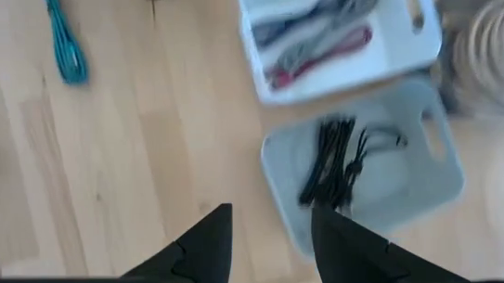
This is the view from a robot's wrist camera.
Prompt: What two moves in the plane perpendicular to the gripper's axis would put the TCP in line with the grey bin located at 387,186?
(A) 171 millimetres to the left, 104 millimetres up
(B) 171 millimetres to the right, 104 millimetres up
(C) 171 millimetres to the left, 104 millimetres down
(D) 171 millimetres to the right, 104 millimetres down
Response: (D)

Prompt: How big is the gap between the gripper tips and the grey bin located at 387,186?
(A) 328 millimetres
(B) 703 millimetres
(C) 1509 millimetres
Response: (A)

